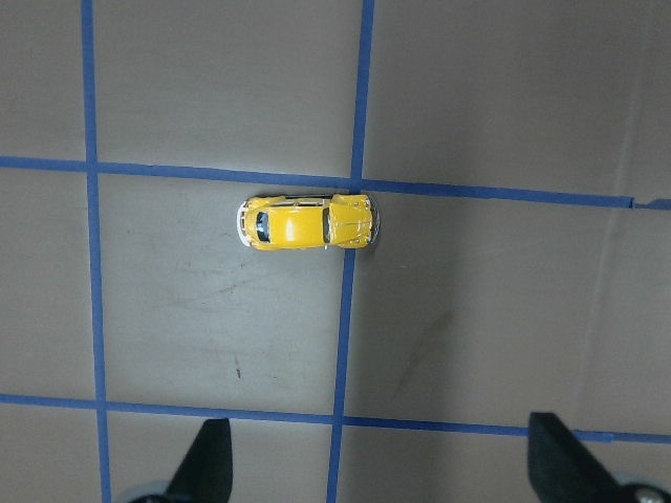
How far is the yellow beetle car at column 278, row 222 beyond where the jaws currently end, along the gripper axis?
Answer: 25.9 cm
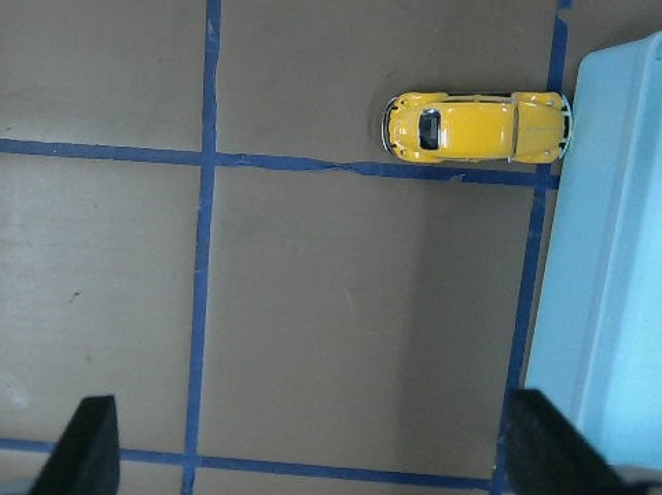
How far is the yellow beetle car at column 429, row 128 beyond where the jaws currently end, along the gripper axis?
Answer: 26.9 cm
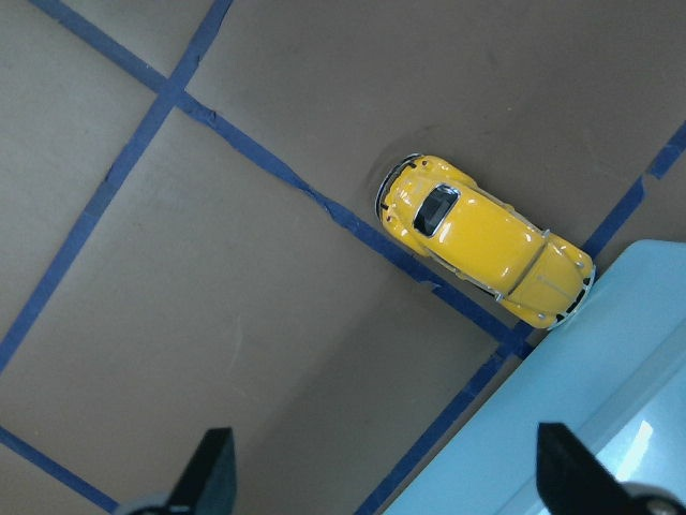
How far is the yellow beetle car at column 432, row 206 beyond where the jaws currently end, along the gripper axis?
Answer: 9.7 cm
